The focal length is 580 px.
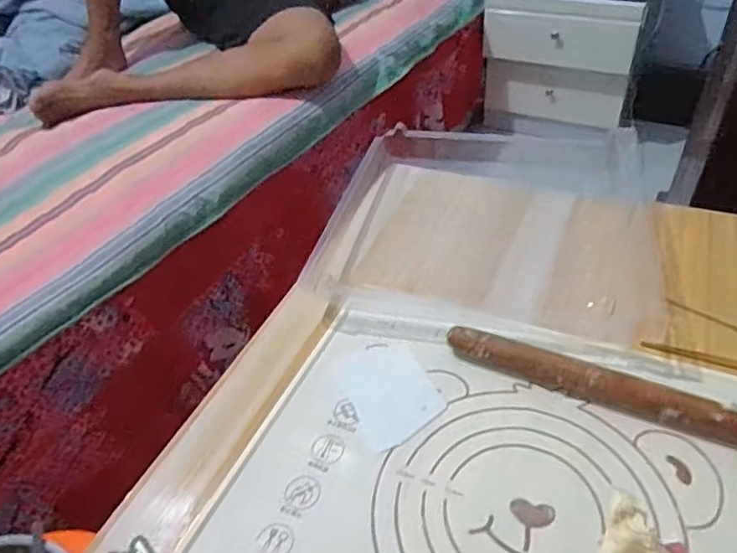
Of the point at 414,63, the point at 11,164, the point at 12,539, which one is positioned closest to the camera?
the point at 12,539

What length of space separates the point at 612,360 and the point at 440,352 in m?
0.164

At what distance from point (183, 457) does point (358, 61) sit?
1.057 m

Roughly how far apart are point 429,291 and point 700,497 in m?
0.315

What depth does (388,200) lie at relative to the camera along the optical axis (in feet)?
2.678

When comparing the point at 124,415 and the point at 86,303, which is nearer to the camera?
the point at 86,303

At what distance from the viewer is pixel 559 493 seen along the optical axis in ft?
1.532

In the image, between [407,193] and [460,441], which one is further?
[407,193]

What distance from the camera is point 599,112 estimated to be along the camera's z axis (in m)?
1.783

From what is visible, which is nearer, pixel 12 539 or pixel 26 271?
pixel 12 539

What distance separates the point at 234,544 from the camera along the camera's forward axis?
17.90 inches

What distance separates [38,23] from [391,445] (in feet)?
4.574

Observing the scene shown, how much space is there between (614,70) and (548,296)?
1272 millimetres

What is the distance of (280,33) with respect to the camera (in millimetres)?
1162

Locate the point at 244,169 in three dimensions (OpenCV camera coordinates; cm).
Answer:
(-22.4, -19.4, 105.7)

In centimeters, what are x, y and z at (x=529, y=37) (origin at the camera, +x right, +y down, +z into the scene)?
(47.5, -70.4, 171.0)

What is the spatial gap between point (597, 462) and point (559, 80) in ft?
5.105

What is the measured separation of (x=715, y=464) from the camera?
1.552 feet

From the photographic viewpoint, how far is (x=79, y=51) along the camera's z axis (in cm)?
140.0

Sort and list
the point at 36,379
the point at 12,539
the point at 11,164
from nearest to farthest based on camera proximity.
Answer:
1. the point at 12,539
2. the point at 36,379
3. the point at 11,164

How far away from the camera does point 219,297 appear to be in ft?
3.454

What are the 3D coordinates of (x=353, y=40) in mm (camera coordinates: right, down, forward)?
(-35, -562, 1388)

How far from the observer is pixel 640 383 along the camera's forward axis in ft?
1.656
